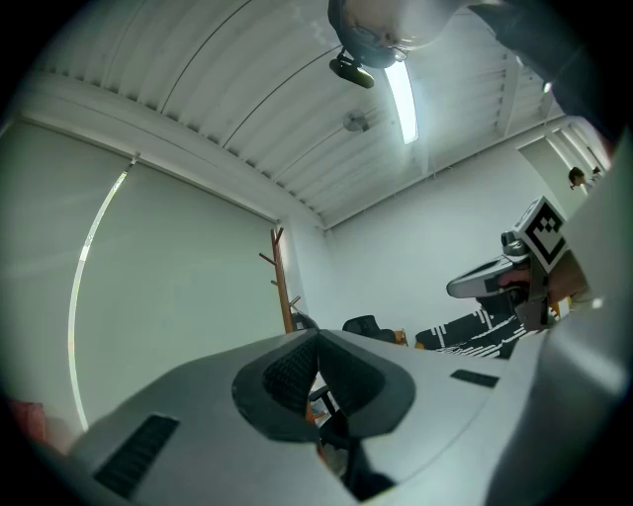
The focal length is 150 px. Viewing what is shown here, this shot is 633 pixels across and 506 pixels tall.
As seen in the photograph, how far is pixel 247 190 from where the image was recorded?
1.667 m

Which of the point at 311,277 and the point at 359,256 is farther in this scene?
the point at 359,256

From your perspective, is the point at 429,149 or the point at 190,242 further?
the point at 429,149

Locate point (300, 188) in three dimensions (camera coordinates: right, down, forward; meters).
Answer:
(-0.232, -1.002, 2.188)

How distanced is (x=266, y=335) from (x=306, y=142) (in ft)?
7.074

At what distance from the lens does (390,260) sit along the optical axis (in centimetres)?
231.0

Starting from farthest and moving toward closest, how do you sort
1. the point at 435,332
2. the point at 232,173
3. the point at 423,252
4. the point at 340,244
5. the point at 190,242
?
the point at 340,244 > the point at 423,252 > the point at 435,332 > the point at 232,173 > the point at 190,242

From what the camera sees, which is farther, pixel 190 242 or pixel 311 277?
pixel 311 277

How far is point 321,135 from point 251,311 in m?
2.063

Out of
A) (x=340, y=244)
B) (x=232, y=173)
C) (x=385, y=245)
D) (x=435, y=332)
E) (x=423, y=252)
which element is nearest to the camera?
(x=232, y=173)

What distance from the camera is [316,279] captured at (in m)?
2.021

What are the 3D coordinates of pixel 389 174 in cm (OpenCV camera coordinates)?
(125.4, -133.9, 221.3)

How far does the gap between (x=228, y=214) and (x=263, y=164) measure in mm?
785

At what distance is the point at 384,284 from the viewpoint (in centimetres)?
227.9

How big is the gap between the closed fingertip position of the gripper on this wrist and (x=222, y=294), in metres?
1.313

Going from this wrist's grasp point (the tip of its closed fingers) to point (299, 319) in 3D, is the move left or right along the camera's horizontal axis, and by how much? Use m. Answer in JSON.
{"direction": "left", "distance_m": 0.082}

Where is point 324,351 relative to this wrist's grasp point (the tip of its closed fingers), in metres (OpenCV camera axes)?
(-0.001, 0.016, -0.016)

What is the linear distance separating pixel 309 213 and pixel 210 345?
7.540 ft

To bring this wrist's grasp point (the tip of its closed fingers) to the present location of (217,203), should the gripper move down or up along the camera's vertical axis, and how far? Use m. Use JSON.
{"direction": "up", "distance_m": 0.605}

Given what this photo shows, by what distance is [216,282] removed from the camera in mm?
1116

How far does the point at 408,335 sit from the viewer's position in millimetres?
1887

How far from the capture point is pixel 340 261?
9.102 ft

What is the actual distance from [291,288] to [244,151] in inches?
68.44

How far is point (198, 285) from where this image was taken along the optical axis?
977 mm

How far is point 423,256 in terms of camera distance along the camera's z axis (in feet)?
6.689

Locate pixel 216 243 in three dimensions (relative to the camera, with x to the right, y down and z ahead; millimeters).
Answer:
(-934, -89, 1257)

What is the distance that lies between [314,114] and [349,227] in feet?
6.521
